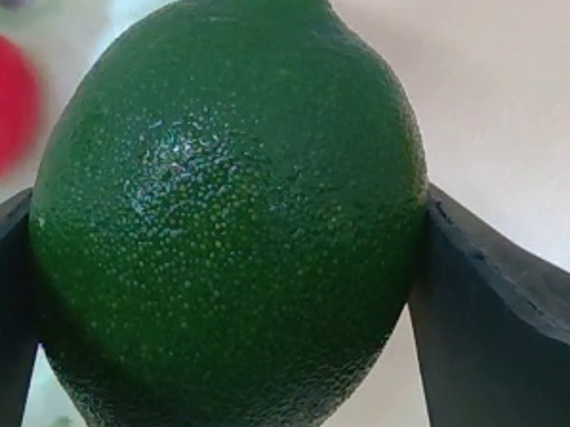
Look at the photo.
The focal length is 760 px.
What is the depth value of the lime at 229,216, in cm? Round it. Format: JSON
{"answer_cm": 11}
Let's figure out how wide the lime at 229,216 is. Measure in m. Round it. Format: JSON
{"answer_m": 0.07}
